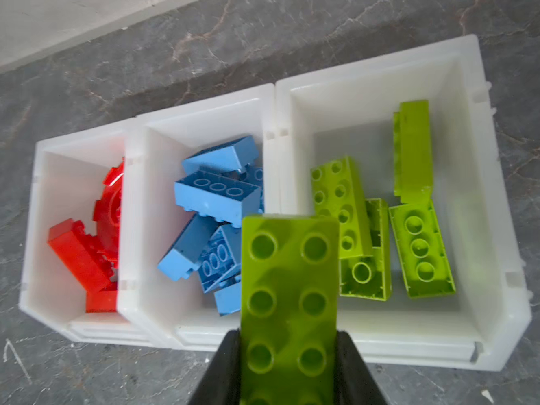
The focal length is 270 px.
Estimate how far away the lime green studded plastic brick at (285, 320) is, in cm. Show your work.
Real size ~ 2.8 cm
Edge pixels: (241, 320), (336, 322)
Size in the image = sqrt((336 - 241)**2 + (322 - 320)**2) = 95 px
Depth = focal length * real size / size in the image = 270 * 2.8 / 95 = 8.0 cm
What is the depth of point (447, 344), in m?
0.164
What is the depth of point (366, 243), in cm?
18.4
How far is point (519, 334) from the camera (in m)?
0.136
